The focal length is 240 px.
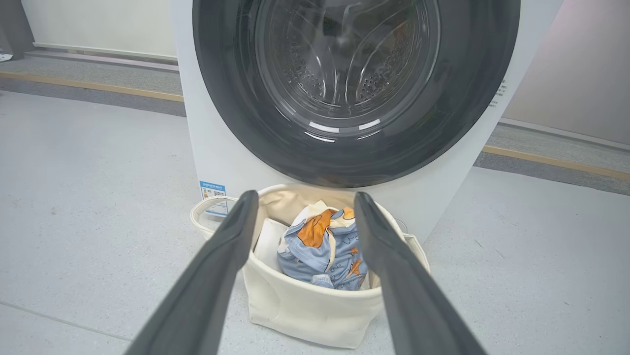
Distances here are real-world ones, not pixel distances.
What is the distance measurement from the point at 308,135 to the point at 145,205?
1.979 feet

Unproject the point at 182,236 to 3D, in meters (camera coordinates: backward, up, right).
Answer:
(-0.666, -0.182, -0.364)

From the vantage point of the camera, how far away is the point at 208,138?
1.784ft

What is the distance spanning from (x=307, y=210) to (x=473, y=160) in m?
0.346

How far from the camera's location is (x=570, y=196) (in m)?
1.032

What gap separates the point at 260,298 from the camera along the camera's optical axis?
1.441 feet

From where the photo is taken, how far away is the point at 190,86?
476 millimetres

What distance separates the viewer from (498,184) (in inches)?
41.08

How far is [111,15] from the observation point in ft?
4.292

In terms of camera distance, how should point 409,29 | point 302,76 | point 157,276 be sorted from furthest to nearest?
point 157,276
point 302,76
point 409,29

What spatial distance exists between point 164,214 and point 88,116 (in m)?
0.920

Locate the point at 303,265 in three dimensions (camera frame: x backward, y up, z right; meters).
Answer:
(-0.425, -0.166, -0.019)

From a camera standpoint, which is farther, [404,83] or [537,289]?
[537,289]

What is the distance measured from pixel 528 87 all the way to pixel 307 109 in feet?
4.504

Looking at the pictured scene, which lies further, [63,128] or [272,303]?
[63,128]

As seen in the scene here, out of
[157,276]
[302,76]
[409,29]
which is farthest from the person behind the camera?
[157,276]

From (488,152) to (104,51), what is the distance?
226.6 centimetres

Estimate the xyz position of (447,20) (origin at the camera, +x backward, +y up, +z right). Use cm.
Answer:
(-34.2, 21.8, 19.4)

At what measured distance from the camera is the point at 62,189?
2.492 ft

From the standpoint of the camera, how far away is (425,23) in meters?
0.361

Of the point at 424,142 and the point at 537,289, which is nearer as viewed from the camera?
the point at 424,142

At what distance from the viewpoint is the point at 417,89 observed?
414 mm

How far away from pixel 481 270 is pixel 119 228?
1028mm
